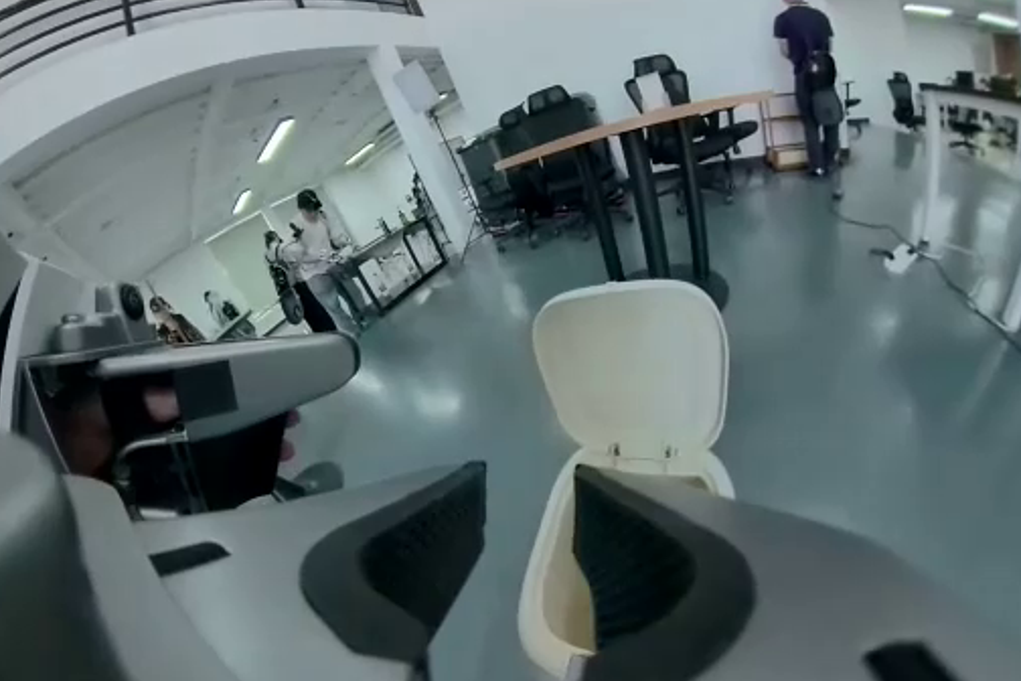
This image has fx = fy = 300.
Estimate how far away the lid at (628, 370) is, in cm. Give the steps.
Actual span ~ 18.5 cm
Edges: (543, 379), (728, 361)
Span in pixels = sqrt((728 - 543)**2 + (379 - 361)**2) = 186 px
Distance = focal length * actual span / span in pixels = 300 * 18.5 / 186 = 29.8 cm
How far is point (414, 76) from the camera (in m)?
1.918
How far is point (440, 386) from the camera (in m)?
1.349
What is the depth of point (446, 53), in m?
2.783
